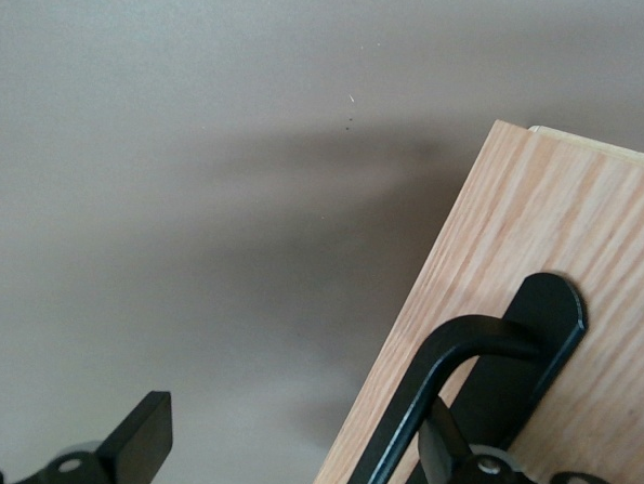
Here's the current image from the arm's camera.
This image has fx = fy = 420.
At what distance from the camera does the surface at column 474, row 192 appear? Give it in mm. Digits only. 183
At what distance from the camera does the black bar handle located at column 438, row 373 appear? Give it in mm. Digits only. 129
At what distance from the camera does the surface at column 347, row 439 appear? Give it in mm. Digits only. 223
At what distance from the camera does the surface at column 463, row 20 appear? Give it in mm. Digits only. 316
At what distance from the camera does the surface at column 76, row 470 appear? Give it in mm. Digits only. 100
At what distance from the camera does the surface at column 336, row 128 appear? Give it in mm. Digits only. 339
